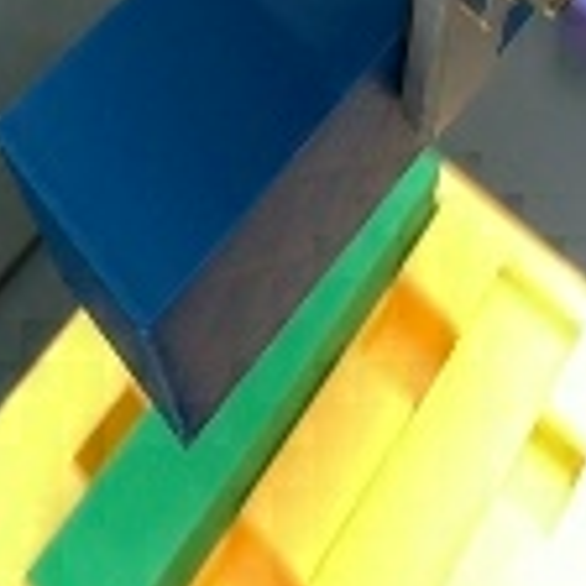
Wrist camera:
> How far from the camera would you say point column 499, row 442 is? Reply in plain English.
Maybe 338 millimetres.
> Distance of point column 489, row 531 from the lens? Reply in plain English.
322 millimetres or so.
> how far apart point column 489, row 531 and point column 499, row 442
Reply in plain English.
The distance is about 29 millimetres.
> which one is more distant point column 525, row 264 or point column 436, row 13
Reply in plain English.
Point column 525, row 264 is further.
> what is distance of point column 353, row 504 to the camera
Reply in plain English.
About 330 millimetres from the camera.
